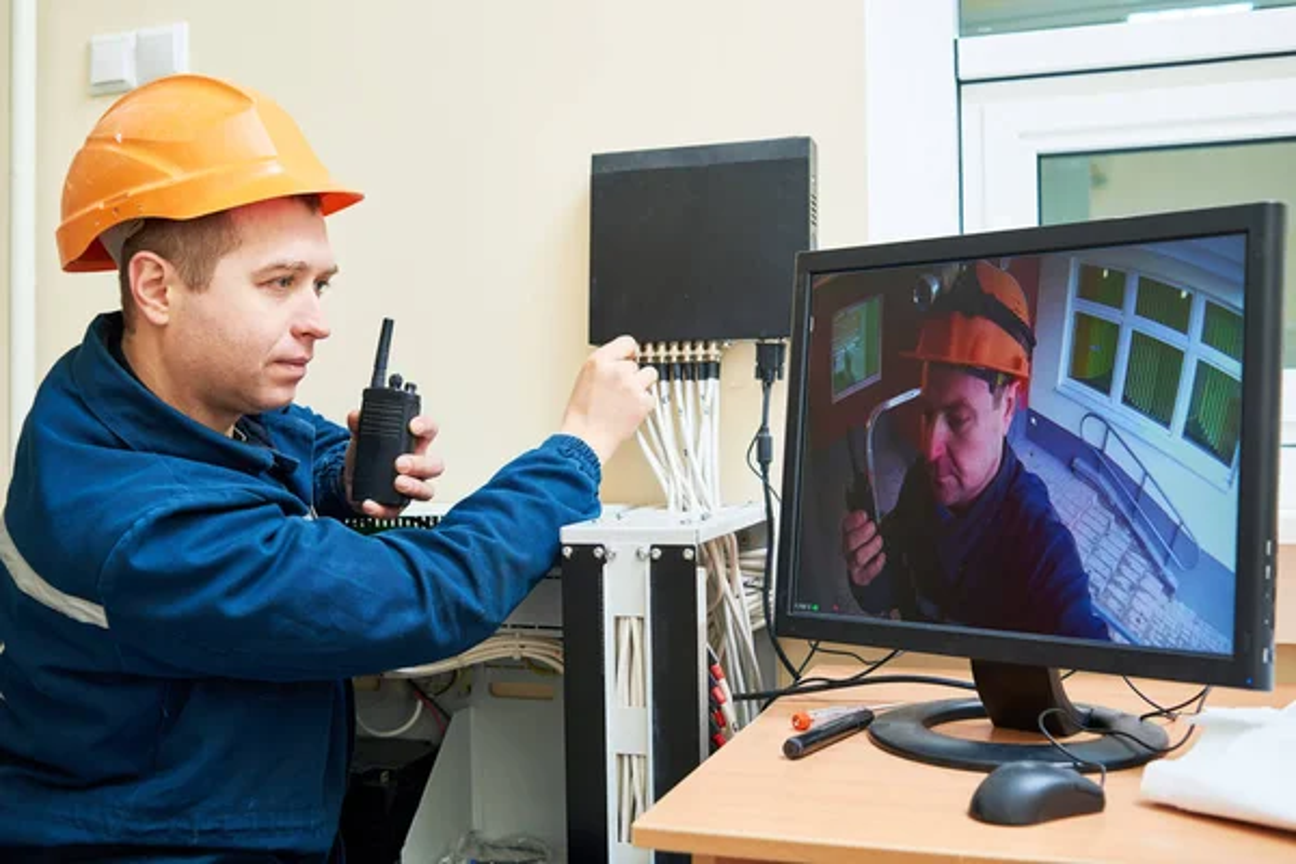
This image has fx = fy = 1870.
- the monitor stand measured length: 24 centimeters
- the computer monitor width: 49 centimeters
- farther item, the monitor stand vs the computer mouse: The monitor stand
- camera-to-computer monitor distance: 150 centimeters
